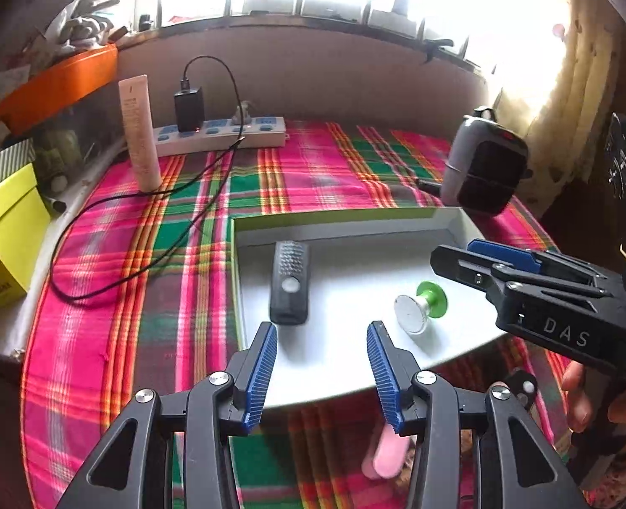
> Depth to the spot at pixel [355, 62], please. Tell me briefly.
About 42.5 cm.
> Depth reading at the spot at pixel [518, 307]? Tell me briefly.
Roughly 7.5 cm from the viewpoint.
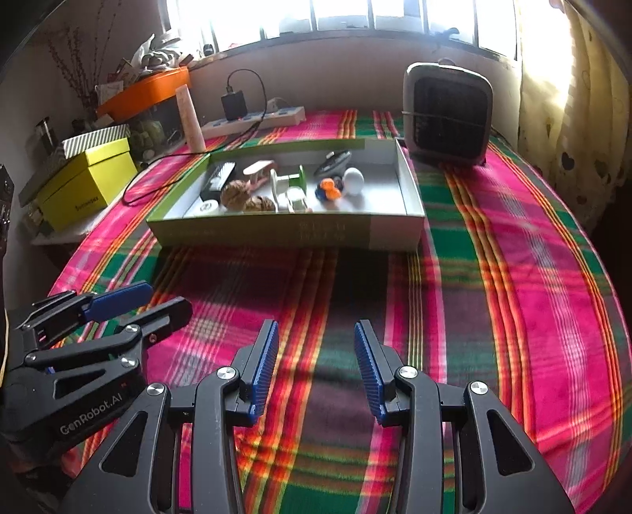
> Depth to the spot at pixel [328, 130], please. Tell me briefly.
About 38.2 cm.
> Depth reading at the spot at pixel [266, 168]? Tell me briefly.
Roughly 25.5 cm from the viewpoint.
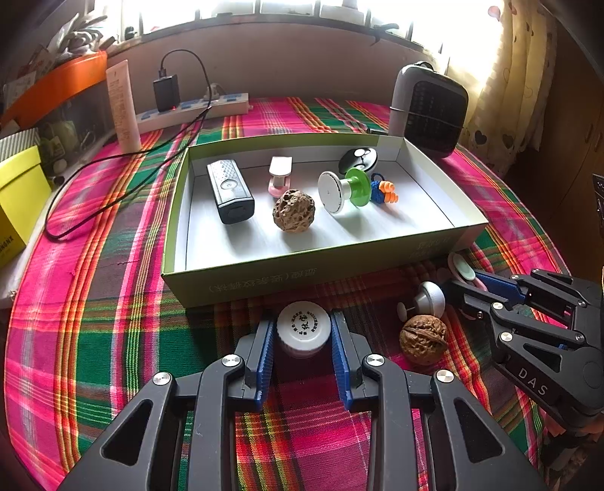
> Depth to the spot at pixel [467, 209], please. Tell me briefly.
About 17.2 cm.
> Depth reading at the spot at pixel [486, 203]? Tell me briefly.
Roughly 23.7 cm from the viewpoint.
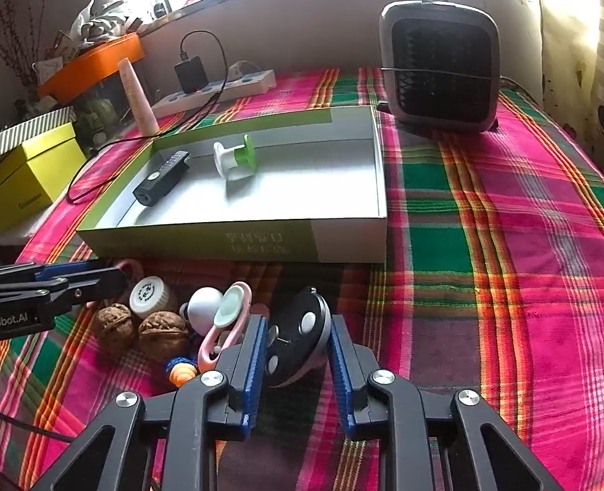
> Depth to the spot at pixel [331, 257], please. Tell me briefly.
About 15.8 cm.
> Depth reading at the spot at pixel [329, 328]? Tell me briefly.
Roughly 10.5 cm from the viewpoint.
